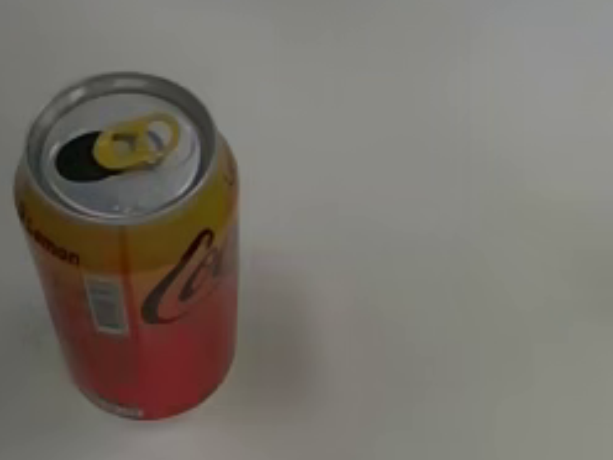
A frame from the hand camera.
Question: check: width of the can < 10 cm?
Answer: yes

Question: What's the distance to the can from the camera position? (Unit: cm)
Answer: roughly 26.9 cm

